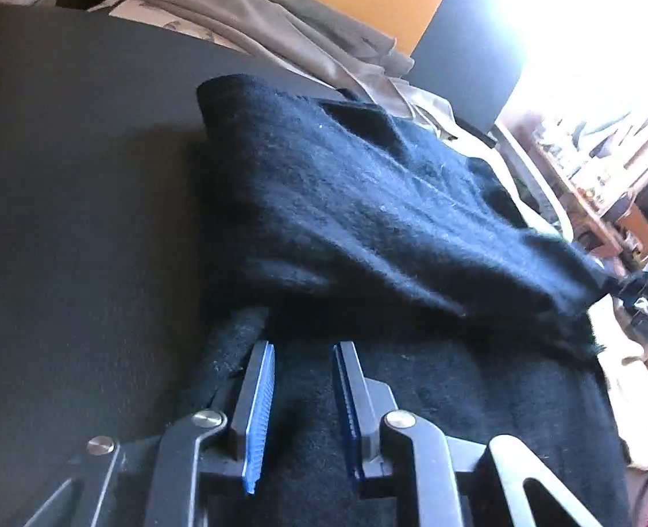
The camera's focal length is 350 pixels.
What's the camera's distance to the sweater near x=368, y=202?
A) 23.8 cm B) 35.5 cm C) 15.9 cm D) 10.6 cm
C)
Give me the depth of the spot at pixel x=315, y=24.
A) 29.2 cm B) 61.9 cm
B)
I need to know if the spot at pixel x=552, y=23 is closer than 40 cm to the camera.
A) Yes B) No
B)
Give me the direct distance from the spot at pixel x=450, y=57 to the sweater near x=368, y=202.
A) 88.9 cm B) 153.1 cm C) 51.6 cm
A)
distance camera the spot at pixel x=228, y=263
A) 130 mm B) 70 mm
A)
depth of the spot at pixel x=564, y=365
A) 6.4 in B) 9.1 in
B)
